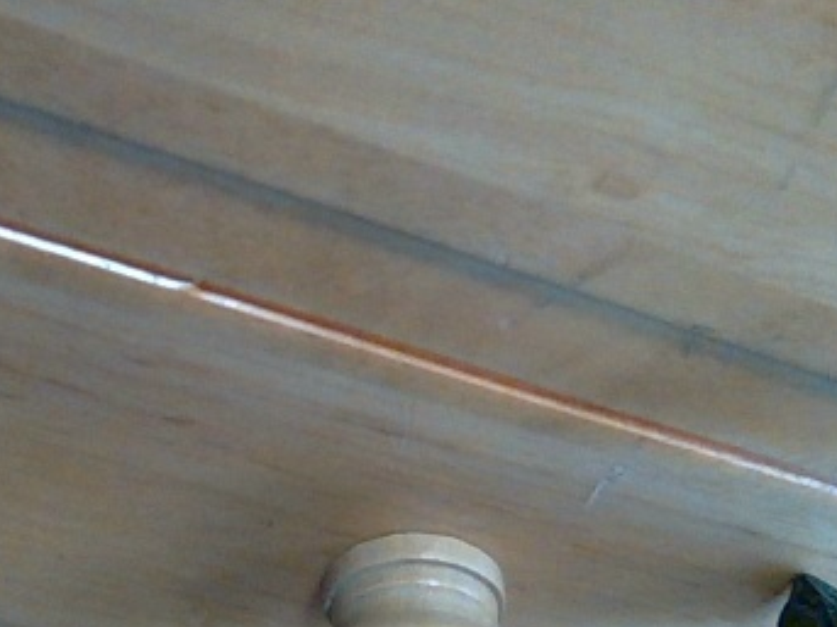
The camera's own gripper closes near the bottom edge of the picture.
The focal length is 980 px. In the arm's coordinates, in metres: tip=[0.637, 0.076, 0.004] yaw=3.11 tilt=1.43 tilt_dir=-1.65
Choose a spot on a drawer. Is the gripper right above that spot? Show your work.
Drawer: at (237, 198)
Going straight down, the gripper lands at: (361, 597)
Offset right in the image: about -0.025 m
Offset up in the image: about -0.002 m
Image right, in the arm's axes = (cos(yaw), sin(yaw)) = (cos(3.11), sin(3.11)) = (-1.000, 0.032)
Image up, in the arm's axes = (-sin(yaw), cos(yaw)) = (-0.032, -1.000)
Move = offset right * image right + offset up * image up = -0.025 * (-1.000, 0.032) + (-0.002) * (-0.032, -1.000) = (0.025, 0.001) m
Goal = tip + move = (0.637, 0.076) + (0.025, 0.001) = (0.662, 0.077) m
Distance to move = sqrt(0.025^2 + 0.001^2) = 0.025 m
Lined up (within 0.02 m)? 0.025 >= 0.02, so no
